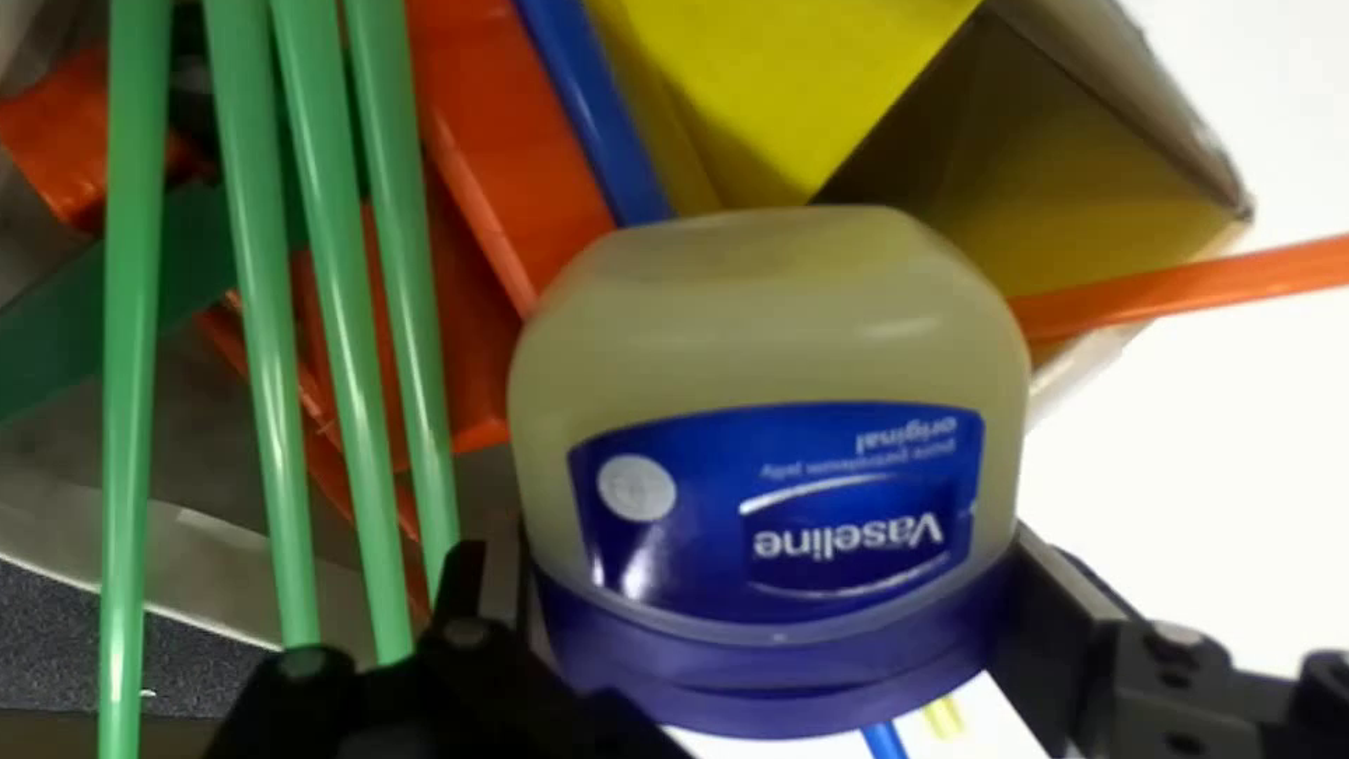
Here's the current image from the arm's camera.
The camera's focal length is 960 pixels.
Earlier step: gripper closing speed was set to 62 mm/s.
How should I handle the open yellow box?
Grip it lightly by its sides so its walls don't get crushed.
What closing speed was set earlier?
The gripper closing speed was set to 62 mm/s.
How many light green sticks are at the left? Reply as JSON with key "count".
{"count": 4}
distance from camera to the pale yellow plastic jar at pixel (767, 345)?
approximately 12.0 cm
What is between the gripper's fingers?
A jar of Vaseline
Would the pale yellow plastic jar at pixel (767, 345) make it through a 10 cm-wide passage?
yes
